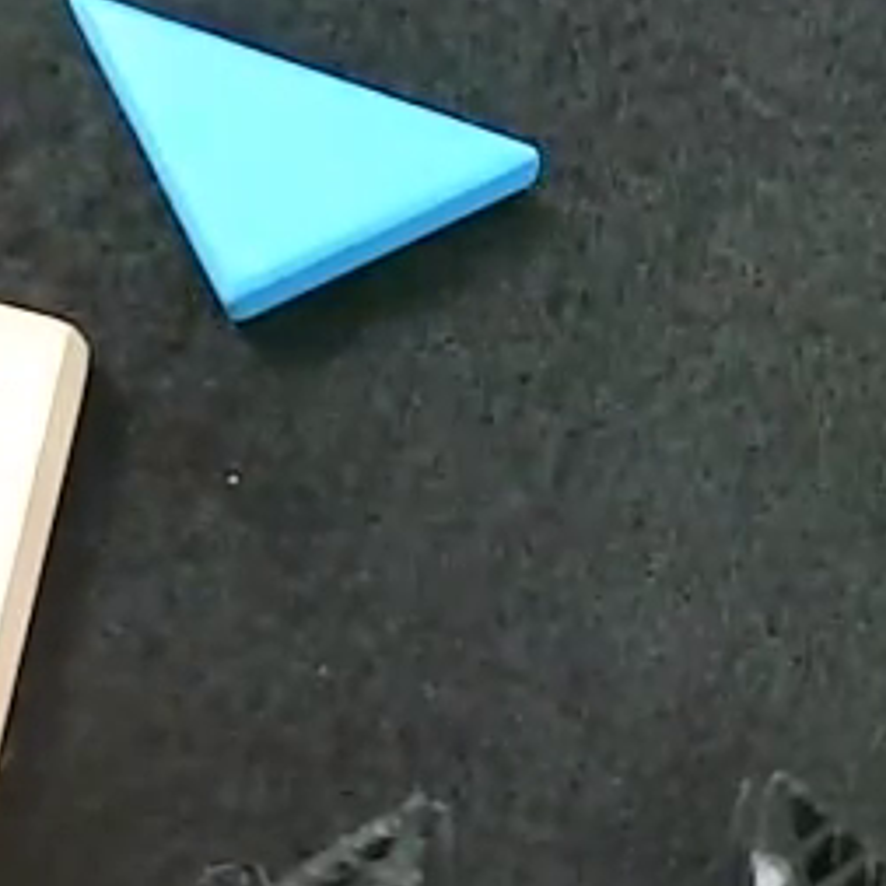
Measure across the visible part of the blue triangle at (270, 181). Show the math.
Physical size ≈ 2.6 cm
Opposite edges: (224, 314), (310, 66)
Apparent size = sqrt((310 - 224)^2 + (314 - 66)^2) = 262 px
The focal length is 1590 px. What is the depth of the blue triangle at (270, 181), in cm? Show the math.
Distance = focal length * physical size / apparent size = 1590 * 2.6 / 262 = 15.8 cm
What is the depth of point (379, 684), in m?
0.157
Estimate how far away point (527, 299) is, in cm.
16.3
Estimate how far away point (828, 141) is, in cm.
16.8
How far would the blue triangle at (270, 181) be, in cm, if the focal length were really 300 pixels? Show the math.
Distance = focal length * physical size / apparent size = 300 * 2.6 / 262 = 3.0 cm
